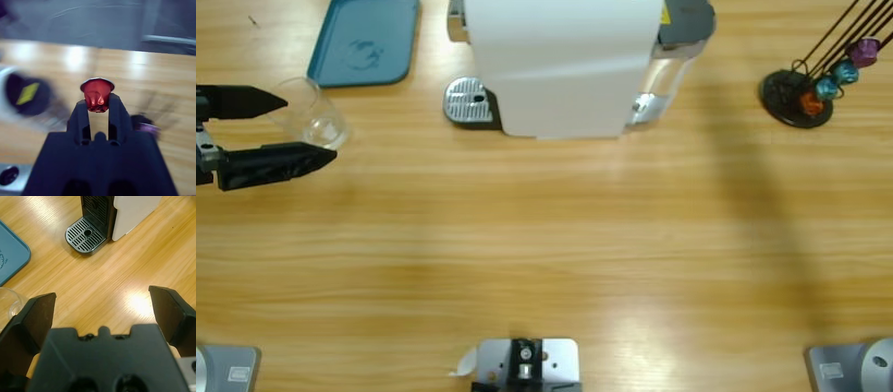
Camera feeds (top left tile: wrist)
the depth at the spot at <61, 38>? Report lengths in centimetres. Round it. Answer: 179 cm
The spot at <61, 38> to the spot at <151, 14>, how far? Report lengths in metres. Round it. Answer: 1.26 m
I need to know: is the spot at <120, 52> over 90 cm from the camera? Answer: no
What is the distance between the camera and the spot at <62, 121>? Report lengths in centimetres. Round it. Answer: 35 cm
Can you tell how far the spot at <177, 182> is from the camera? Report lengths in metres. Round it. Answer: 0.30 m
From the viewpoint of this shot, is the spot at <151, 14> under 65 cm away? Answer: no
